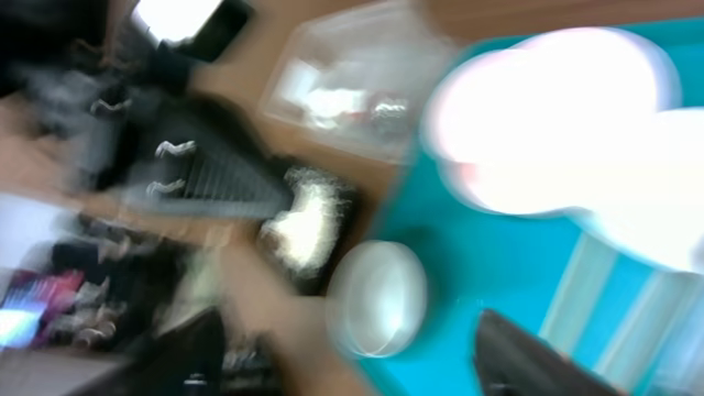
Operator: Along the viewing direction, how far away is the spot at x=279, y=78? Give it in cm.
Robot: 66.8
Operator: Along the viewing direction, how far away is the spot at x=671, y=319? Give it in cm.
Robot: 22.8
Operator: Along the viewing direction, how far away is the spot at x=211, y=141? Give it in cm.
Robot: 17.2
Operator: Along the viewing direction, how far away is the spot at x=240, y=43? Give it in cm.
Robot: 20.3
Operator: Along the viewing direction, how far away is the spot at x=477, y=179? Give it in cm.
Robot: 31.4
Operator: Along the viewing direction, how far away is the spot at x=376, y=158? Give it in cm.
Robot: 52.3
